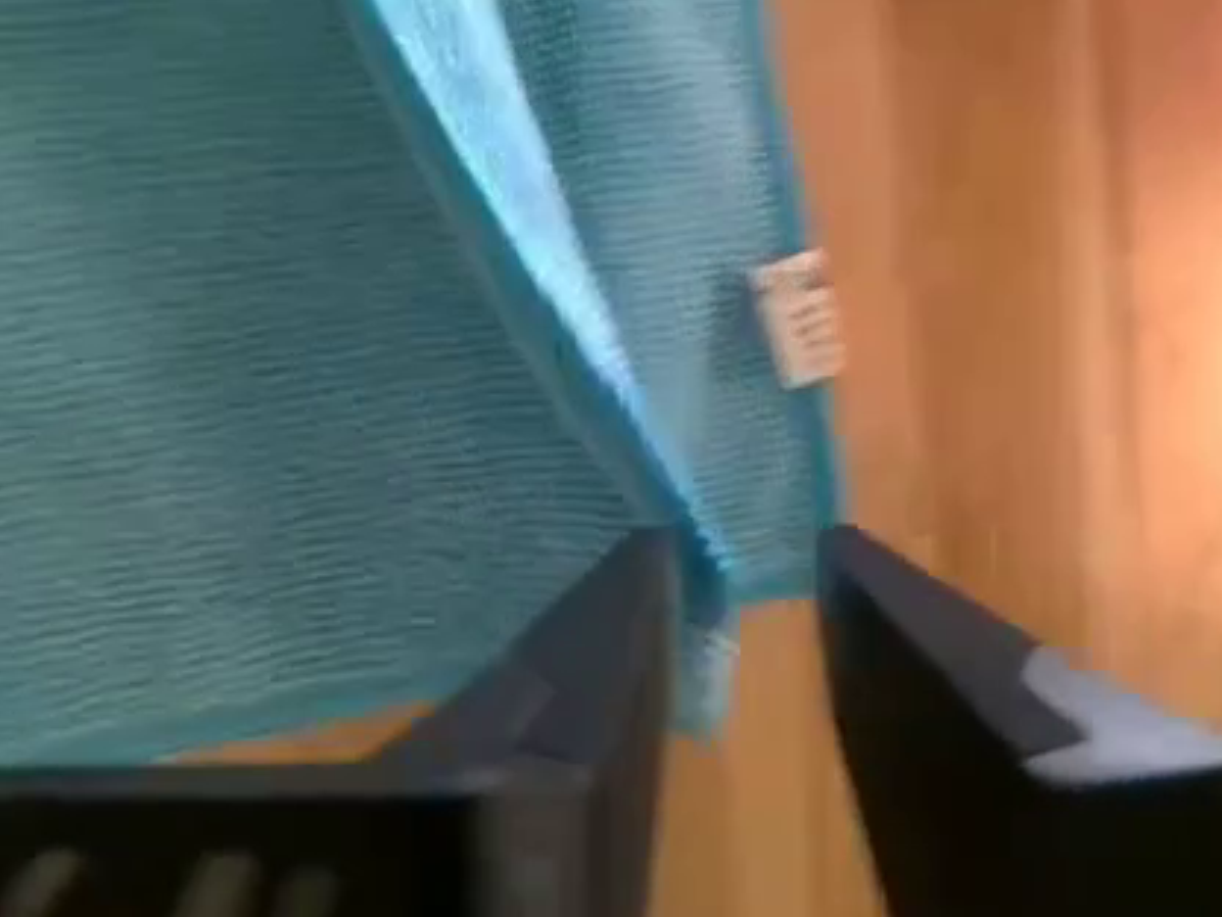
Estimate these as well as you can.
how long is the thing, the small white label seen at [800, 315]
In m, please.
My estimate is 0.023 m.
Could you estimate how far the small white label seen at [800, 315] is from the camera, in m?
The camera is 0.167 m from the small white label seen at [800, 315].
